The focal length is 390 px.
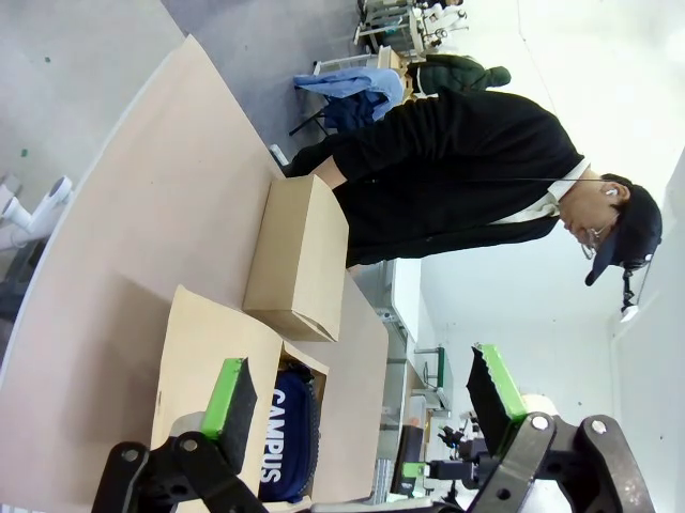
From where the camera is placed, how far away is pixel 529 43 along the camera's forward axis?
3.228 m

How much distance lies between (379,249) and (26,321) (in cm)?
83.9

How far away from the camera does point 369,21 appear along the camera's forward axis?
12.266ft

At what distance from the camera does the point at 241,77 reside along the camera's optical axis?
6.320 ft

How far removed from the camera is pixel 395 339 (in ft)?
6.928

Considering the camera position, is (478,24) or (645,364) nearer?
(645,364)

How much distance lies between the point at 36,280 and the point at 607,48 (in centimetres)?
443.9

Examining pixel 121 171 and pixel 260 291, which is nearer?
pixel 121 171

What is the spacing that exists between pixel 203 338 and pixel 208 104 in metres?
0.337

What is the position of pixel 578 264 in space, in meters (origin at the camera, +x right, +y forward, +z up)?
(2.362, 3.391, -0.024)

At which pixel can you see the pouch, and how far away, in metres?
(284, 429), 0.560 metres

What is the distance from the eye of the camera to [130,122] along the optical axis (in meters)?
0.375

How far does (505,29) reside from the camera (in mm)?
3328

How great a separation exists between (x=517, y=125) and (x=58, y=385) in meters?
0.906

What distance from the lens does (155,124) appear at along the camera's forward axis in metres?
0.413

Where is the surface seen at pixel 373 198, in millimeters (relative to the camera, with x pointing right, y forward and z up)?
(75, 940, 157)

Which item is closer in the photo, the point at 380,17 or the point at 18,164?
the point at 18,164

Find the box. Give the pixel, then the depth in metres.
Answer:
[209, 364], 0.378 metres

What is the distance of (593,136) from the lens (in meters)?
3.055
